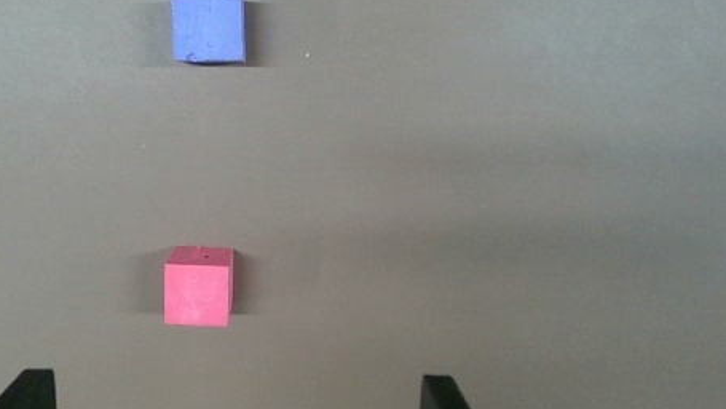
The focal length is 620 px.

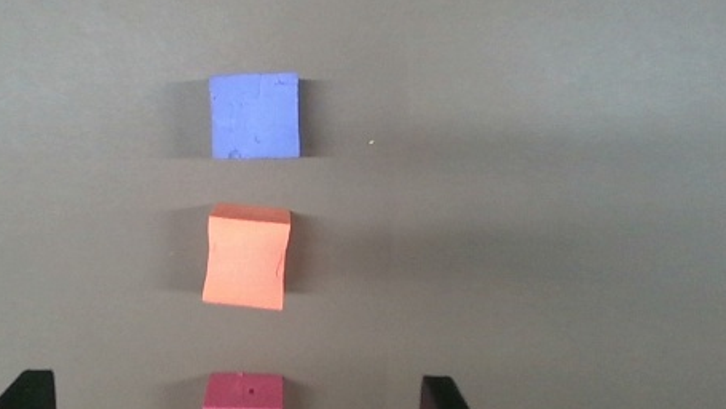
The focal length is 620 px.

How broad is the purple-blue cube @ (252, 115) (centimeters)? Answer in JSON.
{"result_cm": 6.1}
